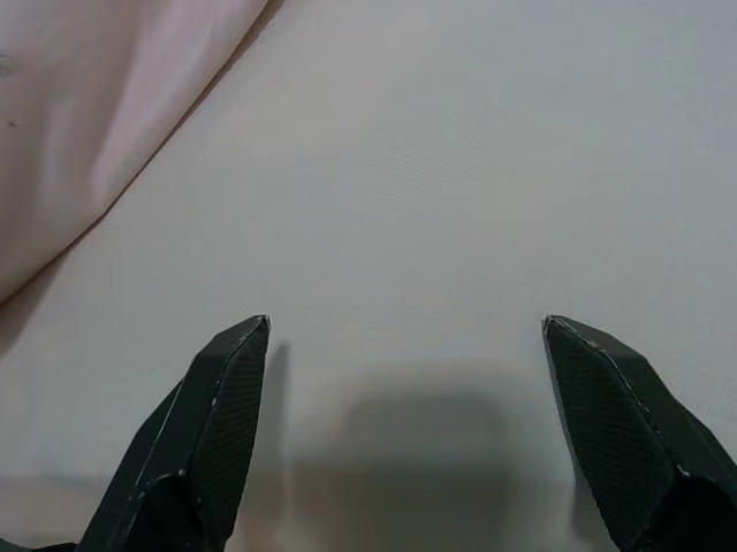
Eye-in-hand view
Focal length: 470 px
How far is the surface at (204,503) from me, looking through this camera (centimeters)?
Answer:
Depth: 7.0 centimeters.
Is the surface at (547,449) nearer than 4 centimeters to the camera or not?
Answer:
Nope
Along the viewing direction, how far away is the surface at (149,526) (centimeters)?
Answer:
Somewhere near 6.2 centimeters.
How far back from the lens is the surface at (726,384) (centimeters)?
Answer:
That's 9.6 centimeters.
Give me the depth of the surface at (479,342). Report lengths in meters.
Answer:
Estimated at 0.115 meters.
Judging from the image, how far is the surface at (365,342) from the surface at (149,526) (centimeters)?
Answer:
Approximately 7.1 centimeters.
